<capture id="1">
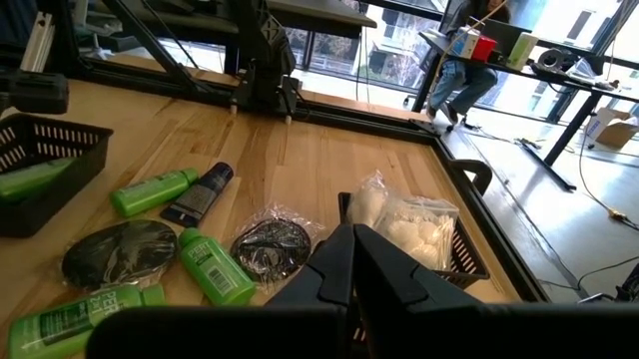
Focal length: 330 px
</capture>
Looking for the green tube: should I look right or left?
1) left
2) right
1
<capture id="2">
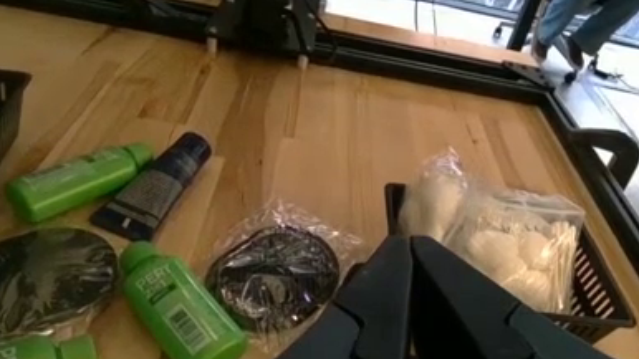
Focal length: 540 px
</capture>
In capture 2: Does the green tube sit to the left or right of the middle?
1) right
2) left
2
